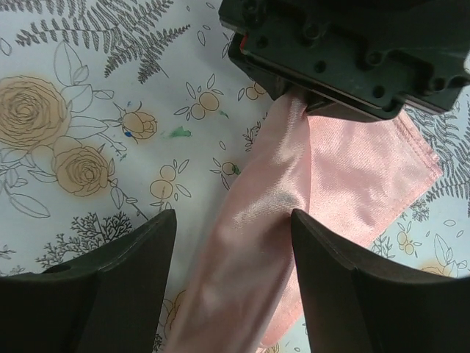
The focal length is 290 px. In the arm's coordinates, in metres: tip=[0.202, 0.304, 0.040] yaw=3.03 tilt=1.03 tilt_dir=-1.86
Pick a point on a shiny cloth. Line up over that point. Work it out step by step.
Shiny cloth: at (353, 174)
Going straight down, the gripper lands at: (232, 216)
Offset right in the picture ≈ 0.095 m
Offset up in the picture ≈ 0.030 m
Picture right, in the arm's axes = (cos(yaw), sin(yaw)) = (cos(3.03), sin(3.03)) = (-0.994, 0.111)
Picture up, in the arm's axes = (-sin(yaw), cos(yaw)) = (-0.111, -0.994)
Move = offset right × picture right + offset up × picture up = 0.095 × (-0.994, 0.111) + 0.030 × (-0.111, -0.994) = (-0.098, -0.019) m
Target = tip + move = (0.202, 0.304) + (-0.098, -0.019) = (0.104, 0.285) m
Distance to move = √((-0.098)² + (-0.019)²) = 0.100 m
Already lined up (within 0.02 m)? 0.100 ≥ 0.02, so no
